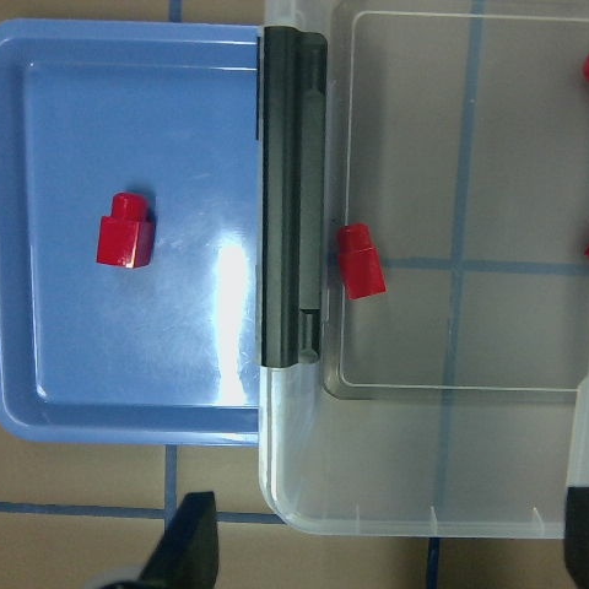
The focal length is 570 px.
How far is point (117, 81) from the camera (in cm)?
45.0
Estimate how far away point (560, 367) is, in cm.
48.5
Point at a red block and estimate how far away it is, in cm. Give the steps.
Location: (125, 239)
Edges: (122, 265), (131, 193)
Span in pixels = √((131 - 122)² + (265 - 193)²) = 73 px
Actual span ≈ 5.7 cm
Distance from the camera = focal length × actual span / span in pixels = 570 × 5.7 / 73 = 44.5 cm
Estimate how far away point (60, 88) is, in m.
0.451
